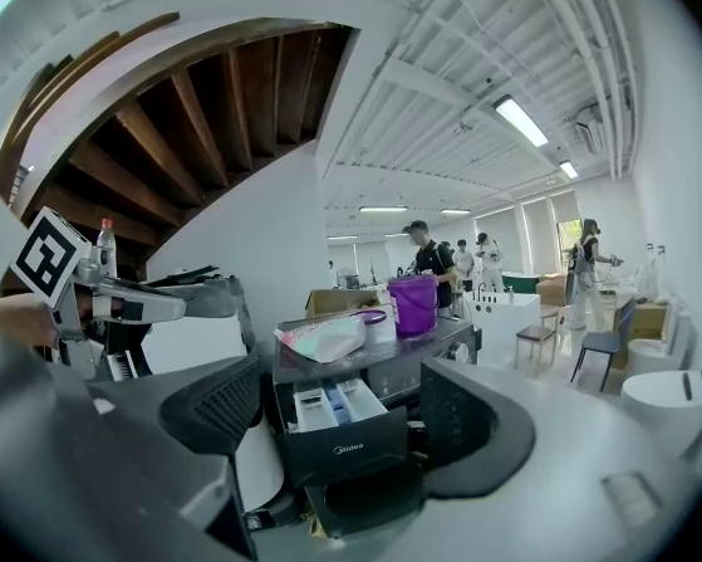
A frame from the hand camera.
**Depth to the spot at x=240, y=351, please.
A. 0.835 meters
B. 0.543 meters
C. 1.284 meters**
B. 0.543 meters

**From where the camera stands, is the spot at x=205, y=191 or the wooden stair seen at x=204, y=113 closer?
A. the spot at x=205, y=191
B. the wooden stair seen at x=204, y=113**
B. the wooden stair seen at x=204, y=113

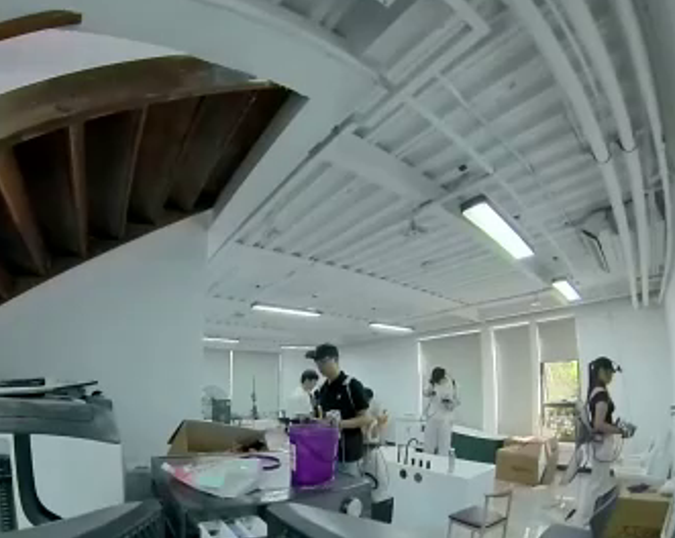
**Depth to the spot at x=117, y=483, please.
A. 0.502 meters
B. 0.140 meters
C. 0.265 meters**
A. 0.502 meters

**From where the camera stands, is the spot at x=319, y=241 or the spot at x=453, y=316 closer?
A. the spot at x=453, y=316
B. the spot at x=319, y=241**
B. the spot at x=319, y=241

